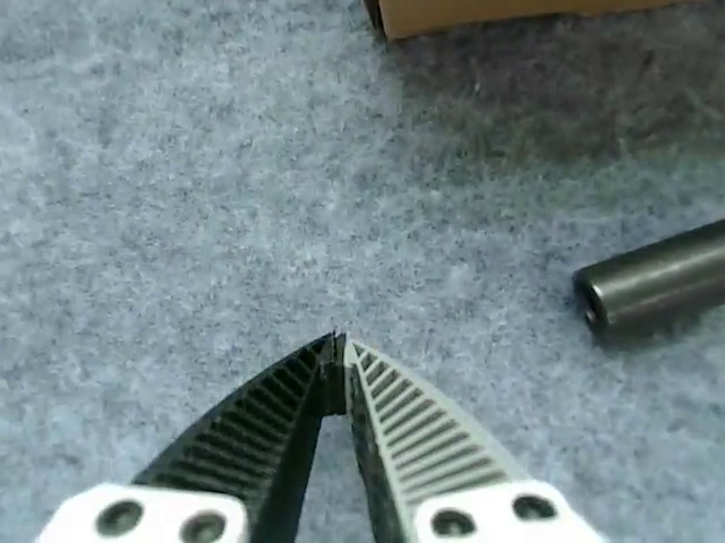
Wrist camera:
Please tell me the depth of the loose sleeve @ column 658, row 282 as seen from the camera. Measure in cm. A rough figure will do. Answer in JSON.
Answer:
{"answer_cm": 11}
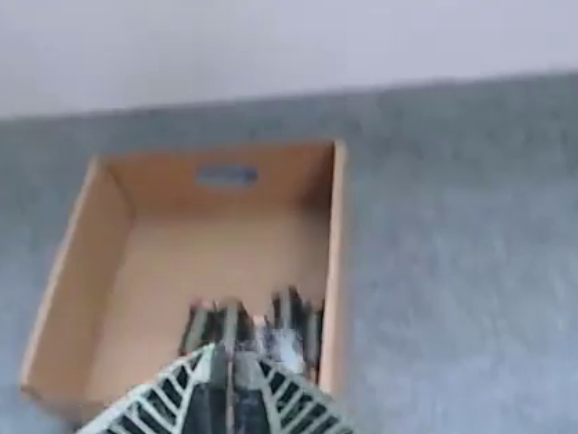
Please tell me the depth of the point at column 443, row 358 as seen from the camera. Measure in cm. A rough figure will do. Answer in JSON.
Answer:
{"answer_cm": 38}
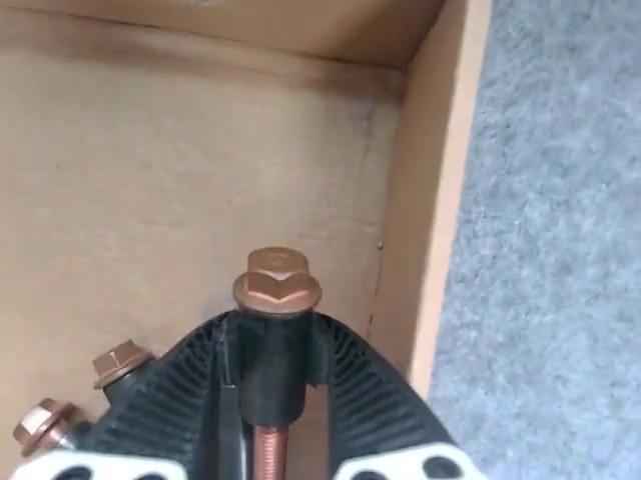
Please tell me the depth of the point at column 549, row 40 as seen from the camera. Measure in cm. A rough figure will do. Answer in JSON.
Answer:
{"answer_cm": 16}
